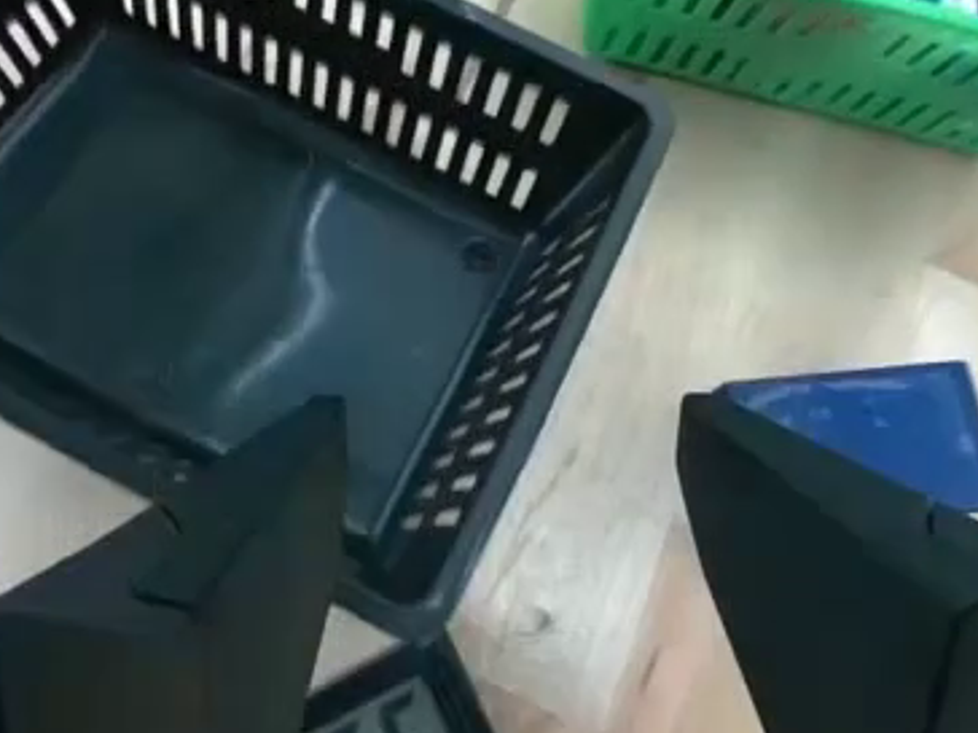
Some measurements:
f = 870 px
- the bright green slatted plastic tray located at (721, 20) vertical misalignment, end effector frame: 4.2 centimetres up.
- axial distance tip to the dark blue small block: 7.3 centimetres.
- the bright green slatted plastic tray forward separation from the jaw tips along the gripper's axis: 12.1 centimetres.
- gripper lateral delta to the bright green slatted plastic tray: 5.7 centimetres to the right.
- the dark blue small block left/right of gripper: Right.
